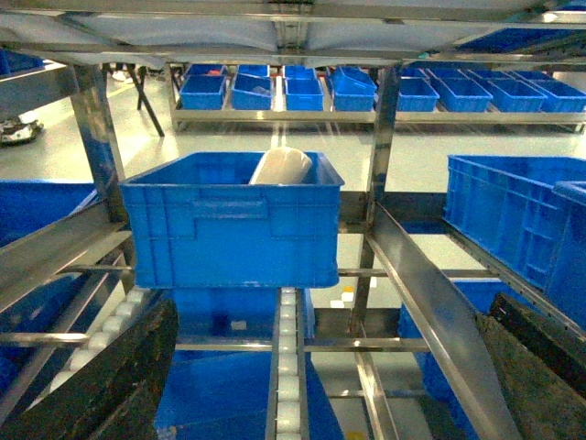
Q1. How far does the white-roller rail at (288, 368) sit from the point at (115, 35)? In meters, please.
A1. About 0.484 m, straight-line.

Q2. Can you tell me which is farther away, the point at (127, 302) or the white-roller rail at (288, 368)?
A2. The point at (127, 302) lies farther out.

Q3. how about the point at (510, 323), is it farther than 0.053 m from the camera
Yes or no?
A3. yes

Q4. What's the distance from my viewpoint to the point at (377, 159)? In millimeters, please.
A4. 890 mm, roughly.

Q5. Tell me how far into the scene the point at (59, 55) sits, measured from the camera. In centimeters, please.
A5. Around 67.6 cm.

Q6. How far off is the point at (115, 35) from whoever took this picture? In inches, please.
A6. I'd estimate 19.4 in.

